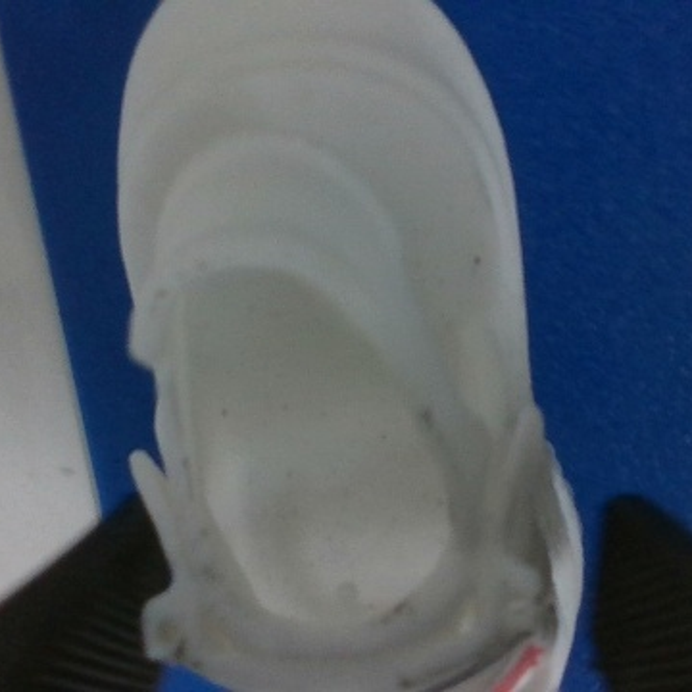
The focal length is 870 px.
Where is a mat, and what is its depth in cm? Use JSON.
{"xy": [639, 231], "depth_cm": 12.4}
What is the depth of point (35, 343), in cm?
13.9
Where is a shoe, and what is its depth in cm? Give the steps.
Location: (314, 387)
Endpoints: (131, 357), (525, 338)
Span in pixels = sqrt((525 - 131)^2 + (357 - 338)^2) = 394 px
Physical span ≈ 5.9 cm
Depth = focal length * physical span / span in pixels = 870 * 5.9 / 394 = 13.0 cm
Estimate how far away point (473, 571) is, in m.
0.130
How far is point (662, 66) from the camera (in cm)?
11.3
